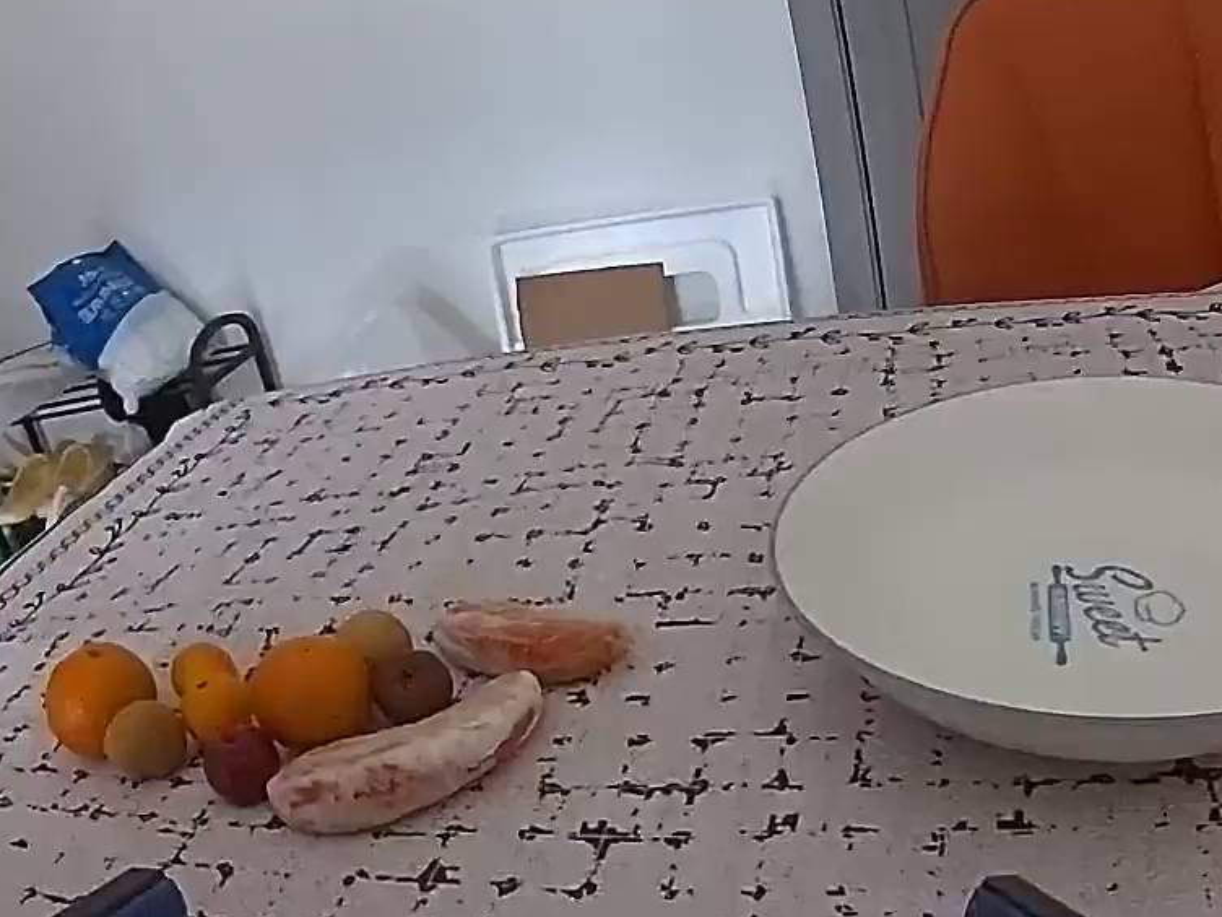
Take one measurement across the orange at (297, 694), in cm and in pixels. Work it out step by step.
Real size ~ 3.7 cm
Opposite edges: (253, 703), (368, 680)
Size in the image = sqrt((368 - 253)**2 + (703 - 680)**2) = 117 px
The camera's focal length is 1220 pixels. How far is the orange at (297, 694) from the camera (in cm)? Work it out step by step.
Distance = focal length * real size / size in the image = 1220 * 3.7 / 117 = 38.6 cm
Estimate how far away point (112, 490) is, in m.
0.642
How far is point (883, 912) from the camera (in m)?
0.268
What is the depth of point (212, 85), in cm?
188.1
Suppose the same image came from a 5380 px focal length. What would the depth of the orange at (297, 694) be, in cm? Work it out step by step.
Distance = focal length * real size / size in the image = 5380 * 3.7 / 117 = 170.1 cm
